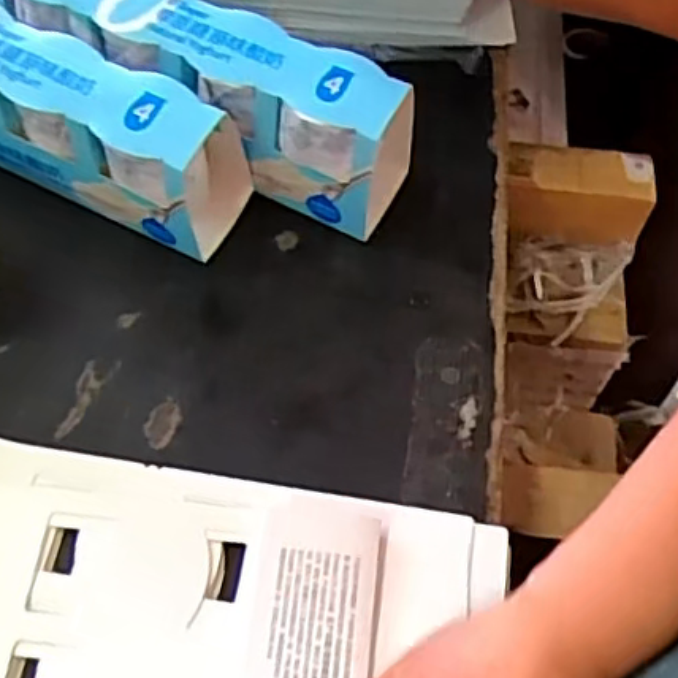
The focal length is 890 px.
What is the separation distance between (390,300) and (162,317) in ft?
0.459

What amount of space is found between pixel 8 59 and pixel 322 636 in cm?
36.0

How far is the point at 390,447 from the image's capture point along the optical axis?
0.508 metres

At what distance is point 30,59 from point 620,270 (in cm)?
45.8

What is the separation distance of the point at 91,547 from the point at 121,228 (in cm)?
20.2

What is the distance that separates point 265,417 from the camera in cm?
51.5

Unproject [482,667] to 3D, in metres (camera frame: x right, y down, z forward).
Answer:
(0.064, 0.146, 0.402)

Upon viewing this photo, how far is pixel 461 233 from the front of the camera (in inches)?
22.63

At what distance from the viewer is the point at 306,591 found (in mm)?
454

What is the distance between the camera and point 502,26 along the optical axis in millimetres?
635

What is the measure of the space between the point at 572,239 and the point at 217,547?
1.233ft

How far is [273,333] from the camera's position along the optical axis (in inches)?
21.38

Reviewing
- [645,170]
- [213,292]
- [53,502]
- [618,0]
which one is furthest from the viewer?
[645,170]

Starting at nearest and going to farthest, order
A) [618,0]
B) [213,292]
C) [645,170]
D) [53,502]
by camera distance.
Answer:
[618,0] < [53,502] < [213,292] < [645,170]

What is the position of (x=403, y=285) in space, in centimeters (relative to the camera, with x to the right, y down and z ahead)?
(4.0, -3.3, 56.0)

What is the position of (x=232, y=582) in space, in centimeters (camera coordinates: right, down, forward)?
(-5.5, 12.6, 47.0)

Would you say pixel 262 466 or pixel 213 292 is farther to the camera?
pixel 213 292

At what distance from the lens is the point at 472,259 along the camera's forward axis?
0.571 m

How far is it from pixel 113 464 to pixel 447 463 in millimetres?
184

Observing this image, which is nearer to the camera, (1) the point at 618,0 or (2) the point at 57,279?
(1) the point at 618,0

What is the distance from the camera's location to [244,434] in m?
0.508

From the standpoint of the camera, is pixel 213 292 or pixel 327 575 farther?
pixel 213 292

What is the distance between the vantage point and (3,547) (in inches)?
18.55
